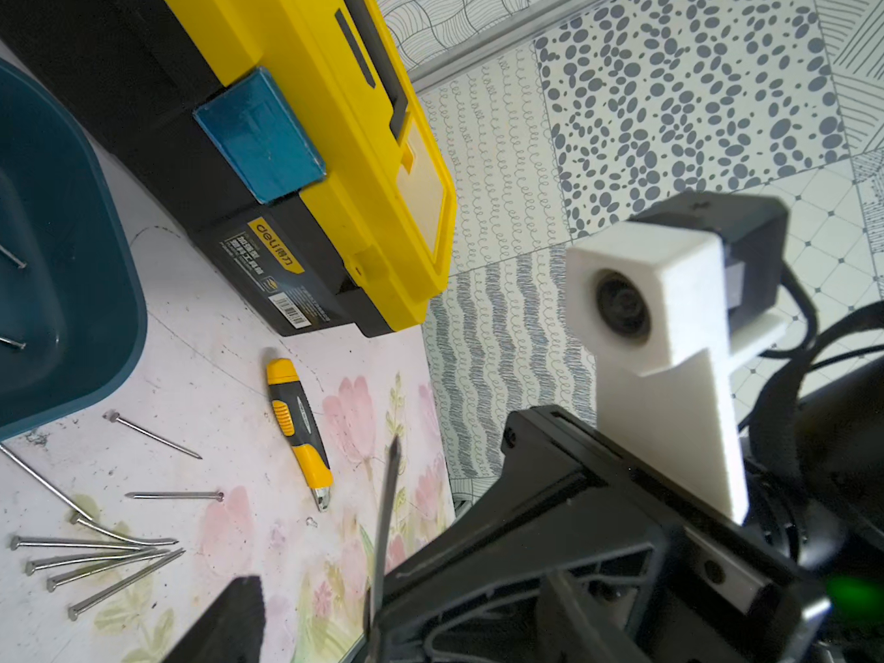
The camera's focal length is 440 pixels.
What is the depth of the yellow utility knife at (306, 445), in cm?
44.9
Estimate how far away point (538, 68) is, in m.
0.73
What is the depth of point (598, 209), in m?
0.70
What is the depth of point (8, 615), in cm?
22.9
